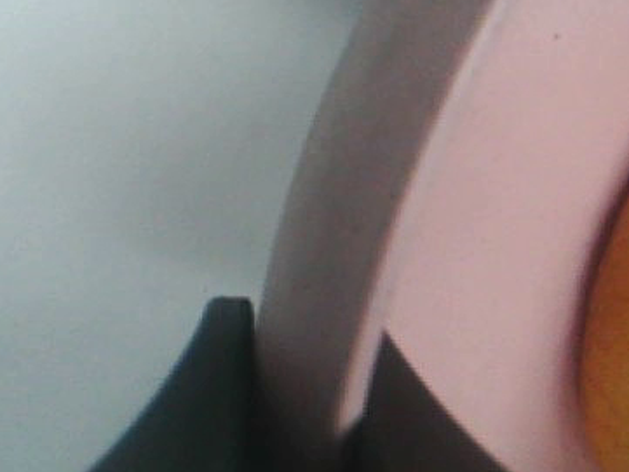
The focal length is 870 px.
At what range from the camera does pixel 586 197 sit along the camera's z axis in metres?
0.153

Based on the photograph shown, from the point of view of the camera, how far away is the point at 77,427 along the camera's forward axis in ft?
0.847

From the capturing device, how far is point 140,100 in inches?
9.39

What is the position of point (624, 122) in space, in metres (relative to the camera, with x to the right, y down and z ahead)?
(0.054, -0.020, 0.153)

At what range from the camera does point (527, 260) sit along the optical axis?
147 millimetres

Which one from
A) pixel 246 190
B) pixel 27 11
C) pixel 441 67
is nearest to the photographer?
pixel 441 67

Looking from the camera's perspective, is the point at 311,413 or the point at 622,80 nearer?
the point at 311,413

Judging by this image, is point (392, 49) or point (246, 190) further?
point (246, 190)

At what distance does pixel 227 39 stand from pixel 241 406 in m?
0.180

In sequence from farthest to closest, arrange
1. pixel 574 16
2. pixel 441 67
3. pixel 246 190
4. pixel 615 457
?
pixel 246 190
pixel 615 457
pixel 574 16
pixel 441 67

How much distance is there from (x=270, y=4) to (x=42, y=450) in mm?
146

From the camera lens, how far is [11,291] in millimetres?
228

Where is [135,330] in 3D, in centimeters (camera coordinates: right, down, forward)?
(-5.4, 2.8, 26.3)

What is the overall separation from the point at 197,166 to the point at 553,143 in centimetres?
14.0

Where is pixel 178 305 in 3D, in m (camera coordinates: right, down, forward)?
(-0.042, 0.021, 0.273)

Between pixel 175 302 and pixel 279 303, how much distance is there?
18.2cm

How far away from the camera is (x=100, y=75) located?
0.227 metres

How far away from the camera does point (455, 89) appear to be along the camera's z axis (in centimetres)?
7.8

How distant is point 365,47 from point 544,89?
5.5 cm

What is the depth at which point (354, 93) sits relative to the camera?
89 millimetres

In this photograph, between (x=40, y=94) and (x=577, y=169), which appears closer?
(x=577, y=169)

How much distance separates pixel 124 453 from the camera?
81 millimetres

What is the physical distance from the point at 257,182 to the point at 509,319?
14.6 cm
